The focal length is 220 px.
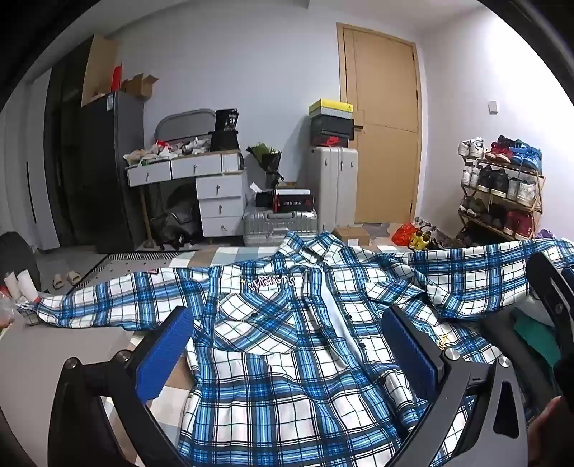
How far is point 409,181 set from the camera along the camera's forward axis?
196.5 cm

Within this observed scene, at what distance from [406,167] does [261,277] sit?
82.02 inches

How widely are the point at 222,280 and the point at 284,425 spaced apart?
288 mm

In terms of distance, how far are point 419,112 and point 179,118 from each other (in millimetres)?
2259

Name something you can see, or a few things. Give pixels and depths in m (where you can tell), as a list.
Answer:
- shoe rack [502, 190]
- plaid shirt [287, 359]: 0.296 m
- wooden door [384, 122]: 1.706 m
- white suitcase [334, 187]: 1.461 m

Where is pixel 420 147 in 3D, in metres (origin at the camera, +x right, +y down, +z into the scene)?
(1.337, -0.993, 1.796)

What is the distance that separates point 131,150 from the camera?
53.64 inches

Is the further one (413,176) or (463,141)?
(413,176)

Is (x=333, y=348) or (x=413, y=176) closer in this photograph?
(x=333, y=348)

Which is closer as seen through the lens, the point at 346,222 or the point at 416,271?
the point at 416,271

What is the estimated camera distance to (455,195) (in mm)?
1472

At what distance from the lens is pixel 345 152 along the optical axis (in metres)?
1.367

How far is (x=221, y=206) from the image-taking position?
150.3cm

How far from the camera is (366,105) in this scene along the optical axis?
163.2 centimetres

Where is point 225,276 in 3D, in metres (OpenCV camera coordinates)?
(-0.141, 0.069, 0.476)

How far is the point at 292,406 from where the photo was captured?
0.717 feet

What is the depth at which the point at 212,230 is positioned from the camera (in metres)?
1.567

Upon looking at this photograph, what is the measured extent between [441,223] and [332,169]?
3.950ft
